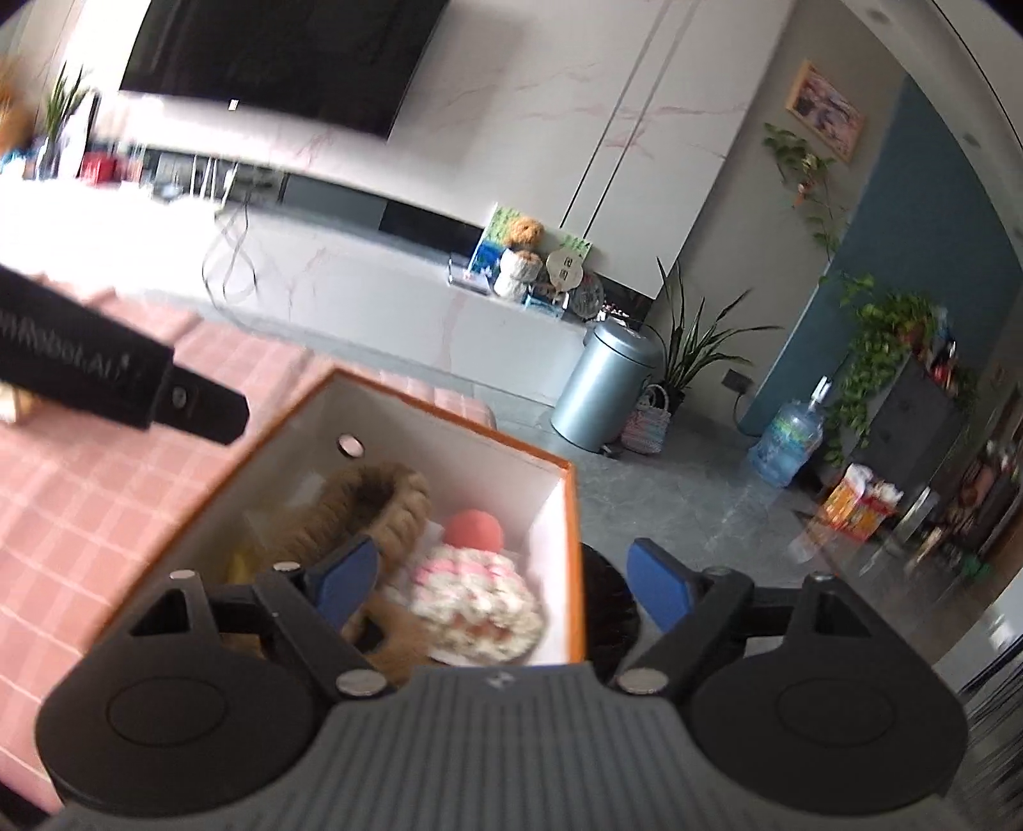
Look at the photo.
Hey, which is nearer the camera, the grey bin or the pink checked cloth? the pink checked cloth
Length of the grey bin (longest side), in mm? 423 mm
The grey bin less wide than 420 mm? yes
The pink checked cloth @ (x=94, y=497) to the grey bin @ (x=619, y=362), how far, in mm? 1391 mm
